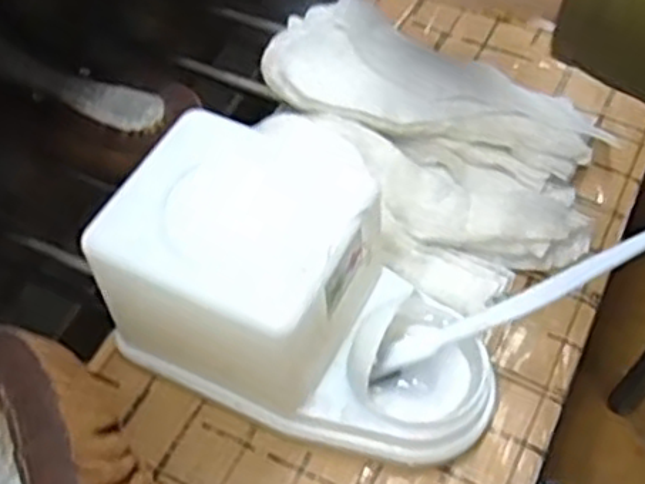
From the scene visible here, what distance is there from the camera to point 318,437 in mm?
417

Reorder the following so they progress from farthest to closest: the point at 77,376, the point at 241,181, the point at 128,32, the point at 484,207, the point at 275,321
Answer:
the point at 128,32, the point at 484,207, the point at 241,181, the point at 275,321, the point at 77,376

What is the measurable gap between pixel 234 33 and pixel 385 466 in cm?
41.4

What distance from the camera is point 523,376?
447 millimetres

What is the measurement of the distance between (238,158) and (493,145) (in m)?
0.170

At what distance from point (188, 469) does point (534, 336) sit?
195 millimetres

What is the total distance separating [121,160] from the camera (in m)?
0.555

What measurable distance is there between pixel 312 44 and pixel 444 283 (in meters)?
0.165

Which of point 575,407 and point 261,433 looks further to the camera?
point 575,407

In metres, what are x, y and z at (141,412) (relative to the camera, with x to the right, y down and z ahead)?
(-0.093, 0.088, 0.440)

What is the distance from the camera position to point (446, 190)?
46.1 cm

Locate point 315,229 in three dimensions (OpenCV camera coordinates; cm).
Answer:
(-0.3, -0.5, 37.9)

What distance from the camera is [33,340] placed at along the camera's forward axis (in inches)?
13.10

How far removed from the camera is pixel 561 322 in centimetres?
46.1

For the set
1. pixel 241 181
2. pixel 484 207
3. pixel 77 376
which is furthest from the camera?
pixel 484 207

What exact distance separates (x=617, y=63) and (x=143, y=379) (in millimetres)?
294

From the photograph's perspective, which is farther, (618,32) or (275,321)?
(618,32)

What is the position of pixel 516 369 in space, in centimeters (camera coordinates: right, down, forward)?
(10.4, 6.8, 45.0)

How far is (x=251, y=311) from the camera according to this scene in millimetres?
355

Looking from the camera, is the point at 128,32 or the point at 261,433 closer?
the point at 261,433

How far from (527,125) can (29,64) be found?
1.083 ft

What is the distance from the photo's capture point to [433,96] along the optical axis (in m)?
0.499

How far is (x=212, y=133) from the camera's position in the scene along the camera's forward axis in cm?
41.2
